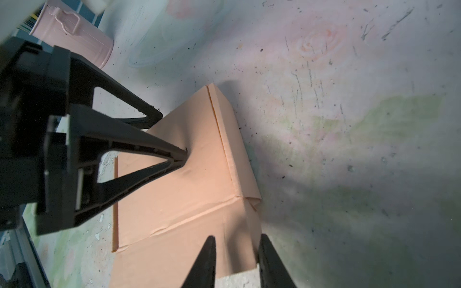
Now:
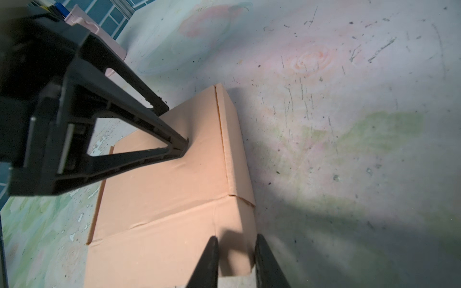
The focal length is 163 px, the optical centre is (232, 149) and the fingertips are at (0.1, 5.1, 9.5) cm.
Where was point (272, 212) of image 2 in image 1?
[288, 204]
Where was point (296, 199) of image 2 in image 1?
[311, 191]
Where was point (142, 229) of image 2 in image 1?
[162, 234]
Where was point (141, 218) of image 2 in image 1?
[160, 223]
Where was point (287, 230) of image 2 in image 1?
[303, 220]
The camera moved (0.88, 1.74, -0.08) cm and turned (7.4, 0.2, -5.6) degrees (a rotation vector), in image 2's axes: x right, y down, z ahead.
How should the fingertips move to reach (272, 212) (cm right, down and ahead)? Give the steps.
In image 1: (288, 204)
Lens distortion: small
Without the rotation = (288, 204) rotated by (-7.4, -0.2, 5.6) degrees = (284, 234)
Parallax in y = 234 - 212 = 22 px
Pixels from centre = 234 - 149 = 85 px
Depth = (focal length · move down - pixels from centre · move ahead) / parallax = (163 · 1.74 - 85 · (-0.08)) / 22 = (283.62 - (-6.8)) / 22 = 290.42 / 22 = 13.2 cm
Right of the camera ≈ 3.2 cm
Down from the camera ≈ 4.8 cm
From the fingertips = (right, down, depth) - fingertips = (3.2, 4.8, 13.2) - (0.1, 5.1, 9.5) = (3.1, -0.3, 3.7) cm
Between the fingers? no
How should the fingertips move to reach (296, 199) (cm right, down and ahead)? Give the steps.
In image 1: (311, 191)
Lens distortion: small
Without the rotation = (311, 191) rotated by (-7.4, -0.2, 5.6) degrees = (308, 222)
Parallax in y = 222 - 199 = 23 px
Pixels from centre = 222 - 149 = 73 px
Depth = (focal length · move down - pixels from centre · move ahead) / parallax = (163 · 1.74 - 73 · (-0.08)) / 23 = (283.62 - (-5.84)) / 23 = 289.46 / 23 = 12.6 cm
Right of the camera ≈ 4.9 cm
Down from the camera ≈ 3.6 cm
From the fingertips = (right, down, depth) - fingertips = (4.9, 3.6, 12.6) - (0.1, 5.1, 9.5) = (4.8, -1.5, 3.1) cm
Between the fingers? no
